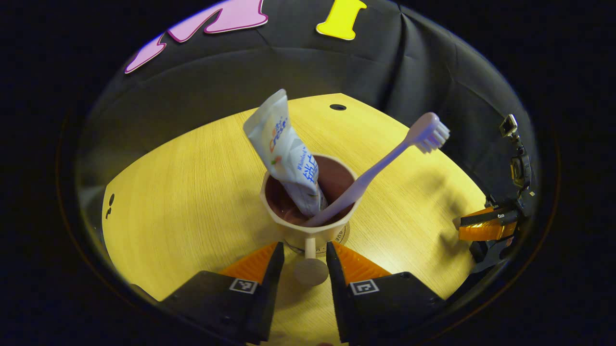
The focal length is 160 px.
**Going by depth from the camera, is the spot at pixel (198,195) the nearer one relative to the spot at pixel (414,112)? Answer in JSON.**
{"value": true}

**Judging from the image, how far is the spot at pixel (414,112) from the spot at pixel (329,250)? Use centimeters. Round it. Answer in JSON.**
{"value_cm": 85}

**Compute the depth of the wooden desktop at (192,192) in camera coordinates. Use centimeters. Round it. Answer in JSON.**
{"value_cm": 21}

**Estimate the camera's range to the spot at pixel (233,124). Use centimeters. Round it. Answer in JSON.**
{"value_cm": 34}

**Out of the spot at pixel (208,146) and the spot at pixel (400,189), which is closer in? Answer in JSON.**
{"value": "spot at pixel (400,189)"}

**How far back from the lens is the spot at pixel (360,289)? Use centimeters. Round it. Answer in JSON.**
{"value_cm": 6}

